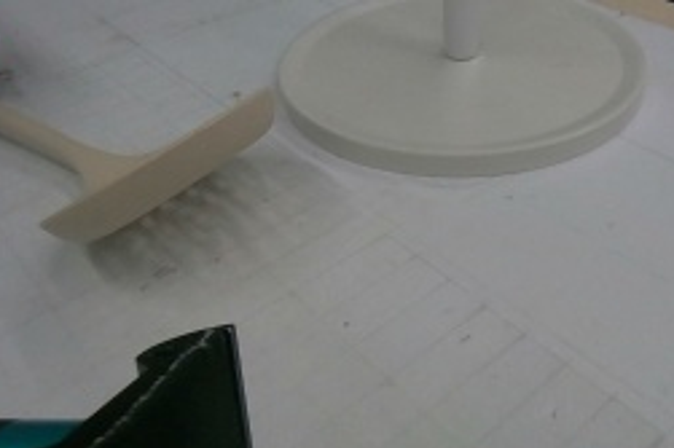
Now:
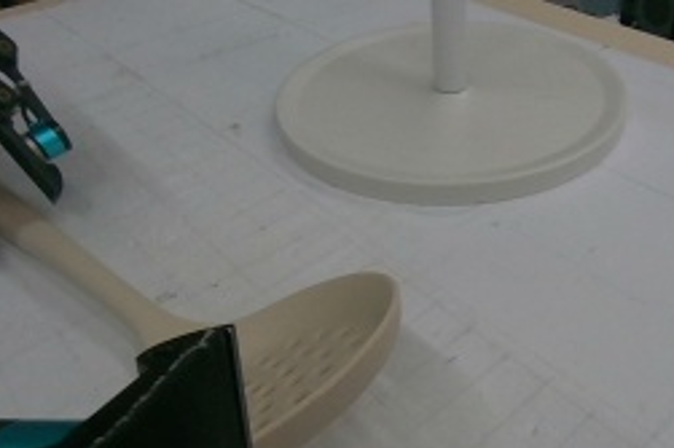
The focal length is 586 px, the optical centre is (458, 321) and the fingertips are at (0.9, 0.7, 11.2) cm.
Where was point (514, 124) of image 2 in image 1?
[528, 93]
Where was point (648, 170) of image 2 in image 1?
[670, 142]
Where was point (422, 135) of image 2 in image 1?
[432, 104]
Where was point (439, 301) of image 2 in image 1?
[451, 278]
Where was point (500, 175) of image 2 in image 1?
[515, 146]
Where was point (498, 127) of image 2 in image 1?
[511, 96]
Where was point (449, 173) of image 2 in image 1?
[461, 143]
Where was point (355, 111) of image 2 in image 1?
[362, 78]
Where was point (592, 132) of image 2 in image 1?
[610, 102]
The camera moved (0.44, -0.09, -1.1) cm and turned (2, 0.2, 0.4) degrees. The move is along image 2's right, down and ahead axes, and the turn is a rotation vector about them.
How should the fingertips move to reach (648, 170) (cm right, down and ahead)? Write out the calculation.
In image 1: (670, 142)
Lens distortion: small
Without the rotation = (670, 142) rotated by (-2, -0.2, -0.4) degrees = (664, 163)
Parallax in x = 664 - 648 = 16 px
Pixels from centre = 664 - 458 = 206 px
Depth = (focal length * move right - pixels from centre * move ahead) / parallax = (586 * 0.44 - 206 * (-1.1)) / 16 = (257.84 - (-226.6)) / 16 = 484.44 / 16 = 30.3 cm
Right of the camera = (x - centre x) * depth / focal length = (648 - 458) * 30.3 / 586 = 9.8 cm
Down from the camera = (y - centre y) * depth / focal length = (170 - 321) * 30.3 / 586 = -7.8 cm
Offset = (right, down, depth) - fingertips = (9.8, -7.8, 30.3) - (0.9, 0.7, 11.2) = (8.9, -8.5, 19.1) cm
Between the fingers? no
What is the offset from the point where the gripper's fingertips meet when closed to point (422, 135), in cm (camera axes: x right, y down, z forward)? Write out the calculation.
In image 1: (432, 104)
Lens distortion: small
Without the rotation = (432, 104) rotated by (-2, -0.2, -0.4) degrees = (429, 127)
Parallax in y = 127 - 135 = -8 px, too small to triangulate
Depth ≈ 31.2 cm
Right of the camera = (x - centre x) * depth / focal length = (422 - 458) * 31.2 / 586 = -1.9 cm
Down from the camera = (y - centre y) * depth / focal length = (135 - 321) * 31.2 / 586 = -9.9 cm
Offset = (right, down, depth) - fingertips = (-1.9, -9.9, 31.2) - (0.9, 0.7, 11.2) = (-2.8, -10.6, 20.0) cm
Between the fingers? no
